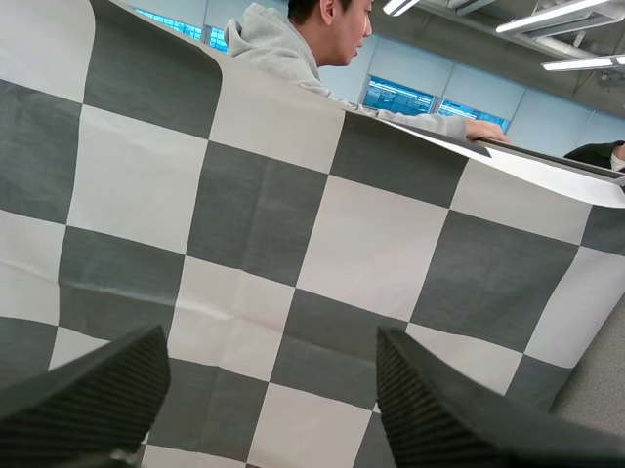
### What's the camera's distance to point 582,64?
385.4 centimetres

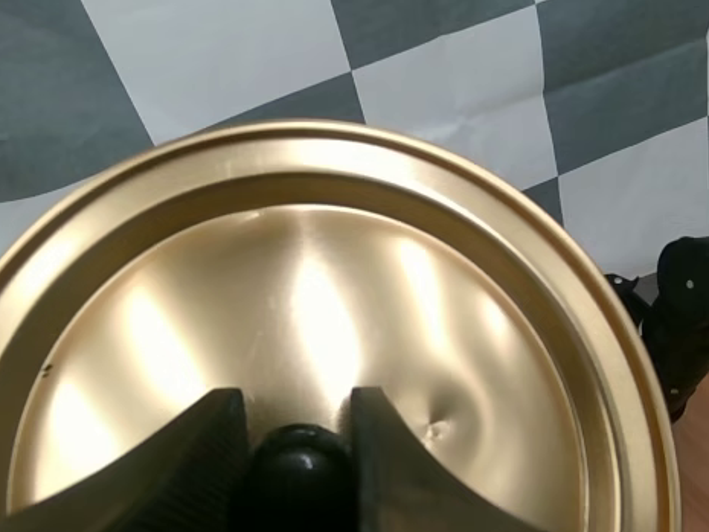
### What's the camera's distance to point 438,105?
48.8 centimetres

